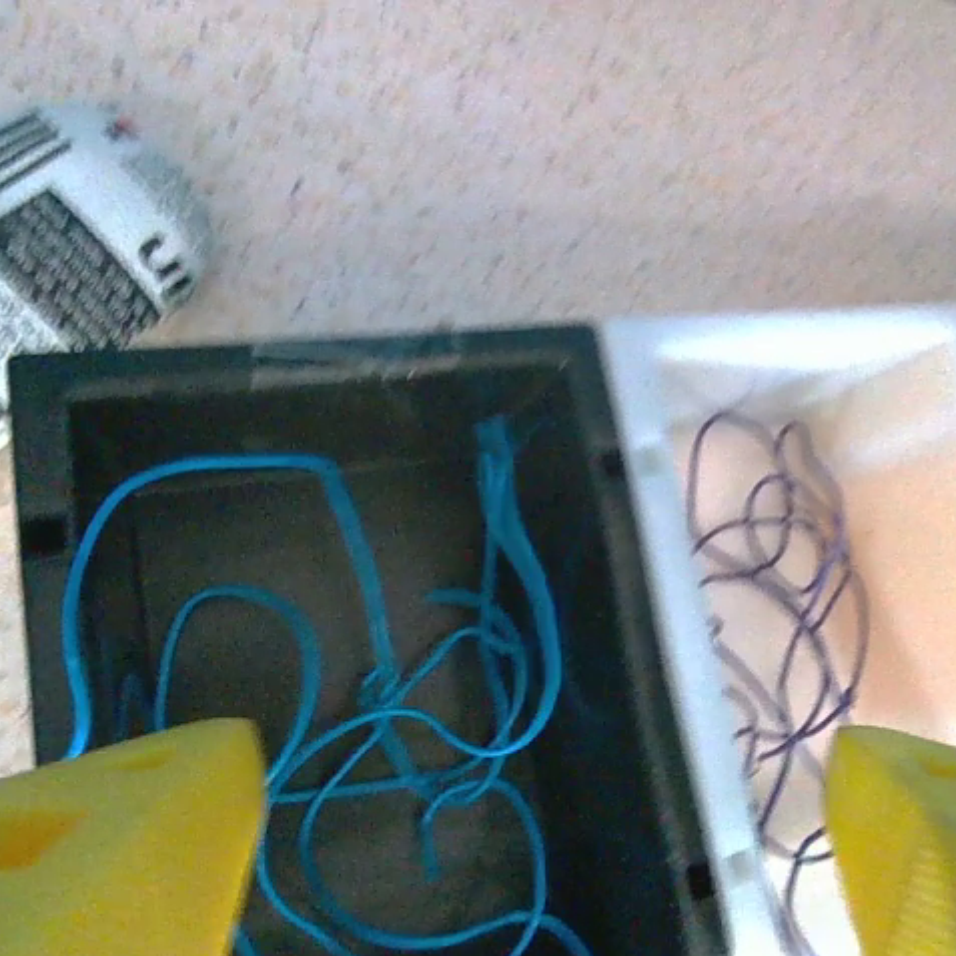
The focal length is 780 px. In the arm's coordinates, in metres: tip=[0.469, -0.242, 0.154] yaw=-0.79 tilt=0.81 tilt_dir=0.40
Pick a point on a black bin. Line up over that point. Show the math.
Black bin: pixel (31, 504)
Going straight down, the gripper lands at: (363, 724)
Offset right in the picture ≈ -0.072 m
Offset up in the picture ≈ 0.039 m
Picture right, in the arm's axes = (cos(yaw), sin(yaw)) = (cos(-0.79), sin(-0.79)) = (0.704, -0.710)
Picture up, in the arm's axes = (-sin(yaw), cos(yaw)) = (0.710, 0.704)
Move = offset right * picture right + offset up * picture up = -0.072 * (0.704, -0.710) + 0.039 * (0.710, 0.704) = (-0.023, 0.079) m
Goal = tip + move = (0.469, -0.242) + (-0.023, 0.079) = (0.446, -0.163) m
Distance to move = sqrt((-0.023)^2 + 0.079^2) = 0.082 m
Lined up before the move (within 0.02 m)? 0.082 >= 0.02, so no
